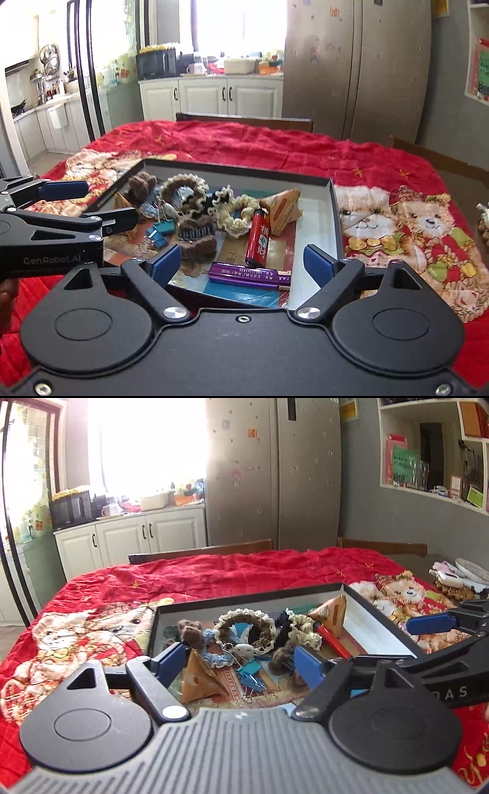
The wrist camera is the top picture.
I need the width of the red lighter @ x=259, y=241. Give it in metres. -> 0.024 metres or so.
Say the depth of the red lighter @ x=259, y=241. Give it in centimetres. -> I'd estimate 24.4 centimetres.
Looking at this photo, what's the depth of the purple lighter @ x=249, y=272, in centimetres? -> Maybe 21.6 centimetres.
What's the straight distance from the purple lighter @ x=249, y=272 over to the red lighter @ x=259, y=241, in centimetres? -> approx 4.0 centimetres
